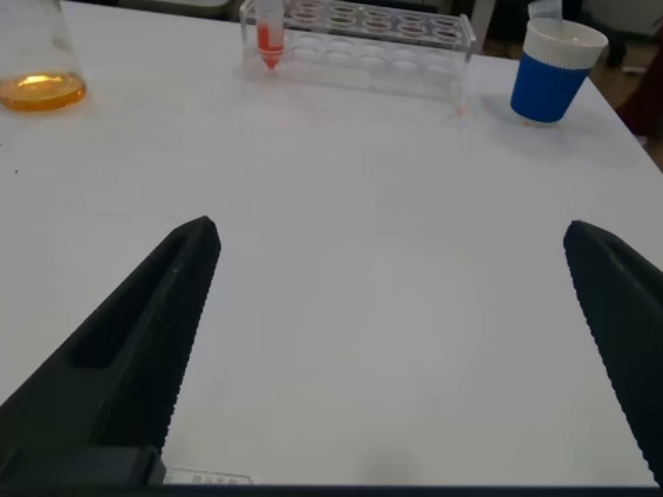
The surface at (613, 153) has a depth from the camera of 44 cm.
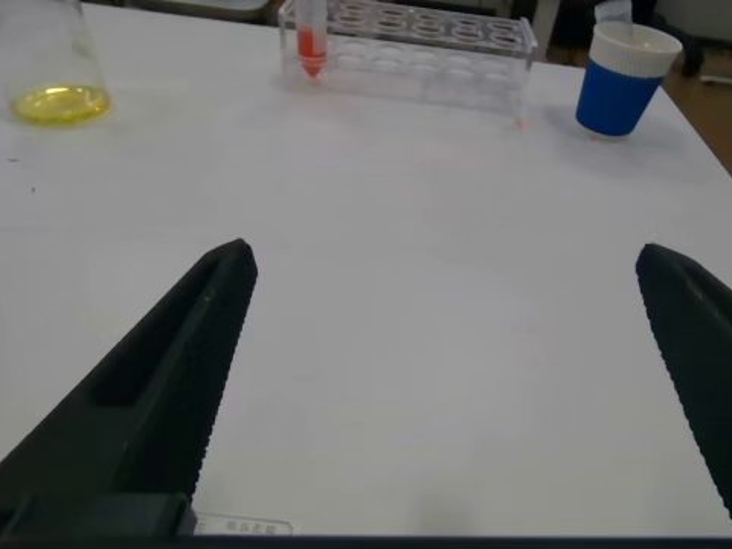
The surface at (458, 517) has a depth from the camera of 21 cm.
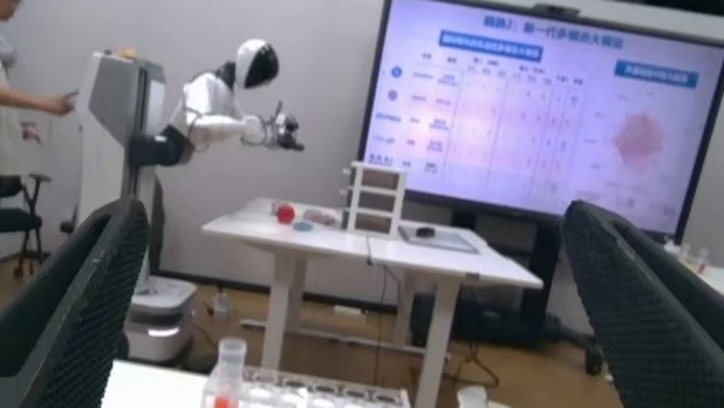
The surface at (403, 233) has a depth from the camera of 239 cm.
